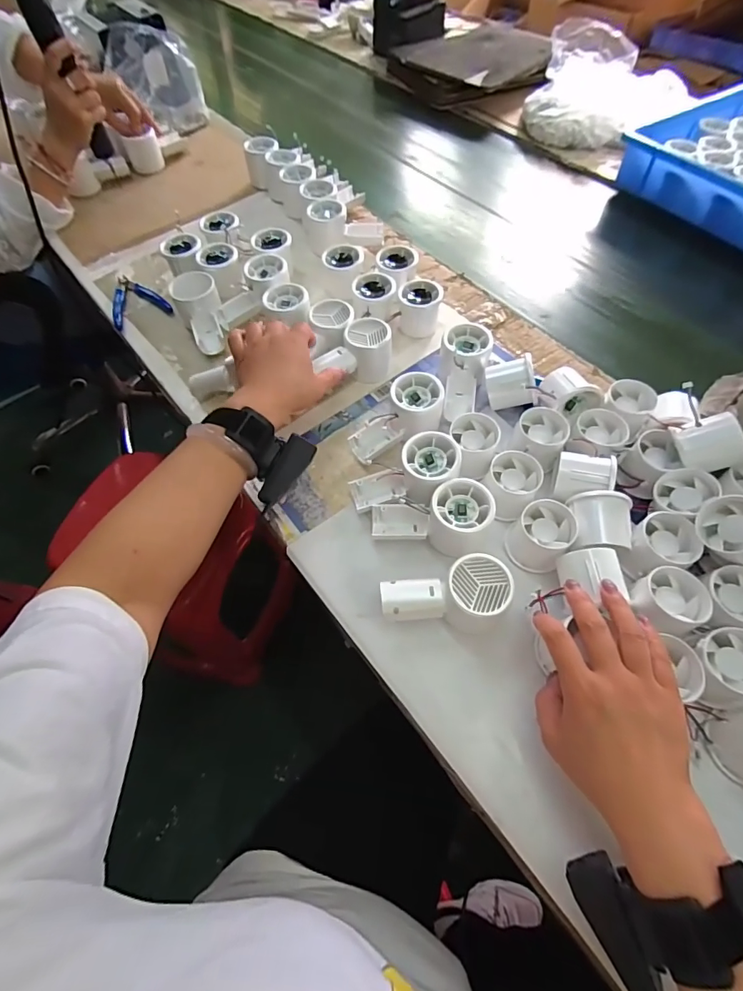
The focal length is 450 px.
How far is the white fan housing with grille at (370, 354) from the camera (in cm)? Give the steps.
Edges: (368, 317), (368, 383)
True size across the view ≈ 8.2 cm
Apparent size = 383 − 317 = 66 px
Depth = focal length × true size ÷ apparent size = 450 × 8.2 ÷ 66 = 55.9 cm
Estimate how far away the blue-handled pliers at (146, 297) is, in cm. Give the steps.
Edges: (111, 309), (173, 310)
True size across the view ≈ 9.1 cm
Apparent size = √((173 − 111)² + (310 − 309)²) = 62 px
Depth = focal length × true size ÷ apparent size = 450 × 9.1 ÷ 62 = 66.0 cm
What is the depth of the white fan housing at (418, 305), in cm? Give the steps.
Edges: (419, 278), (419, 339)
True size across the view ≈ 8.0 cm
Apparent size = 339 − 278 = 61 px
Depth = focal length × true size ÷ apparent size = 450 × 8.0 ÷ 61 = 59.0 cm
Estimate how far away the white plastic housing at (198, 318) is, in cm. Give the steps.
Edges: (186, 272), (215, 356)
True size across the view ≈ 11.9 cm
Apparent size = √((215 − 186)² + (356 − 272)²) = 89 px
Depth = focal length × true size ÷ apparent size = 450 × 11.9 ÷ 89 = 60.2 cm
